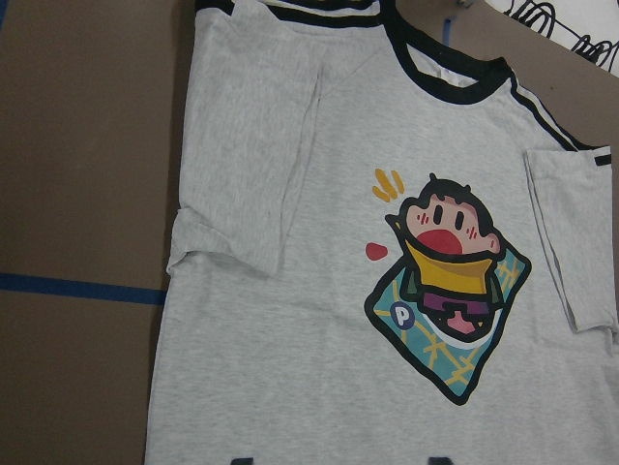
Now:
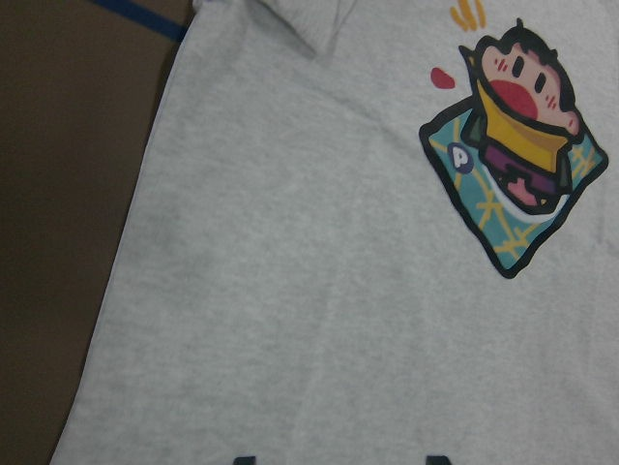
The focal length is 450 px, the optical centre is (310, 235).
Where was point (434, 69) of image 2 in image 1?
[368, 245]
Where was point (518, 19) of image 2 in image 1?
[431, 174]
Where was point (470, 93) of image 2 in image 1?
[401, 253]
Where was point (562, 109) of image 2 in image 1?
[482, 235]
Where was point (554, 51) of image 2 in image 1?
[467, 187]
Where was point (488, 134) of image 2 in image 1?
[423, 282]
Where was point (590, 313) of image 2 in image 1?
[539, 406]
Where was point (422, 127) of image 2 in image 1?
[366, 300]
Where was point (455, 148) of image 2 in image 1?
[396, 308]
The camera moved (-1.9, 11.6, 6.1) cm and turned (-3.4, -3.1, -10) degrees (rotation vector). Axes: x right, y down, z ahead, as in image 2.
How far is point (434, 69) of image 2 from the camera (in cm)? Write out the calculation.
Same point in image 1: (368, 245)
Lens distortion: small
Without the rotation = (368, 245) rotated by (3.4, 3.1, 10) degrees = (393, 231)
Shift in y = 231 - 69 = 162 px
Pixels from centre = 231 - 235 = -4 px
Depth = (focal length * move down - pixels from centre * move ahead) / shift = (450 * 11.6 - (-4) * 6.1) / 162 = (5220 - (-24.4)) / 162 = 5244.4 / 162 = 32.4 cm
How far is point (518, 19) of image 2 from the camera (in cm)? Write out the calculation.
Same point in image 1: (431, 174)
Lens distortion: small
Without the rotation = (431, 174) rotated by (3.4, 3.1, 10) degrees = (470, 170)
Shift in y = 170 - 19 = 151 px
Pixels from centre = 170 - 235 = -65 px
Depth = (focal length * move down - pixels from centre * move ahead) / shift = (450 * 11.6 - (-65) * 6.1) / 151 = (5220 - (-396.5)) / 151 = 5616.5 / 151 = 37.2 cm
